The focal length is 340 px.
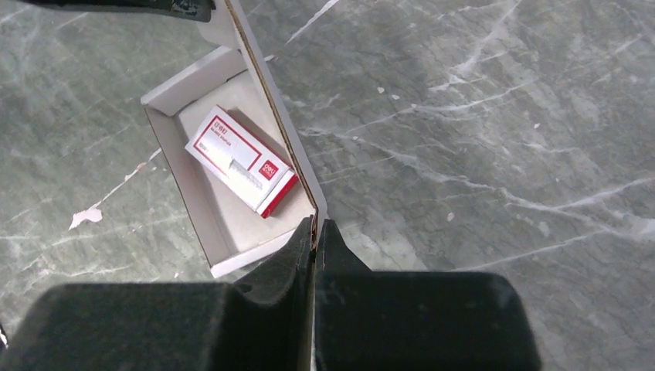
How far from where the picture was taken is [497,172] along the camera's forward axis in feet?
0.68

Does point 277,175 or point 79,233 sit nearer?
point 277,175

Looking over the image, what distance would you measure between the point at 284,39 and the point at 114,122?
150mm

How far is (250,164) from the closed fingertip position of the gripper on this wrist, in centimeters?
8.8

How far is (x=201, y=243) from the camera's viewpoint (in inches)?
8.90

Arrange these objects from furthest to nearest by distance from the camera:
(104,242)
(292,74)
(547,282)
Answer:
(104,242) → (292,74) → (547,282)

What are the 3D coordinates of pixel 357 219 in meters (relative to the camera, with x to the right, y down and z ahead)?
(0.016, 0.024, 0.223)

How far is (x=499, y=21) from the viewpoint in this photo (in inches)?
8.18

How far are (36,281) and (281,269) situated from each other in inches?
11.88

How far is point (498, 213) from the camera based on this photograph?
0.675ft

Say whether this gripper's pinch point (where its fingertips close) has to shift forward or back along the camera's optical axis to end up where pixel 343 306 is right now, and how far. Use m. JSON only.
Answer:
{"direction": "back", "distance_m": 0.117}

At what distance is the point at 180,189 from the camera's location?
230 mm

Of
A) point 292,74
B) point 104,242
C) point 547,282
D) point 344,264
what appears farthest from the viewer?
point 104,242

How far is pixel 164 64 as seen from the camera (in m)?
0.25

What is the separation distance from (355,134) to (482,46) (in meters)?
0.10

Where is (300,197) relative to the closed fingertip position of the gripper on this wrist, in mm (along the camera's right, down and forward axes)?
(-16, -10, 77)

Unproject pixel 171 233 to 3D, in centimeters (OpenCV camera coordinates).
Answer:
(-12.1, 3.7, 24.9)

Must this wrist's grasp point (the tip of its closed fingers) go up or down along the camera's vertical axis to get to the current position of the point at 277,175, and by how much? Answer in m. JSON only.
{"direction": "up", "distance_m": 0.024}

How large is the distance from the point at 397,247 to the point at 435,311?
19.0 centimetres

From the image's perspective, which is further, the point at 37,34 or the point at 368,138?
the point at 37,34

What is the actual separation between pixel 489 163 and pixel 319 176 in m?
0.11

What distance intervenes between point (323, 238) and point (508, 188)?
0.14 metres

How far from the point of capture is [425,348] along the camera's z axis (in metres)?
0.03

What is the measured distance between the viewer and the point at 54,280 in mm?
269

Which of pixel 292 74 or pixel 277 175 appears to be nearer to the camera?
pixel 277 175

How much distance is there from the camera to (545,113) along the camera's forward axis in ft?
0.66

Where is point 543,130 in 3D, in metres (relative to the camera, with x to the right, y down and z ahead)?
(0.127, -0.032, 0.202)
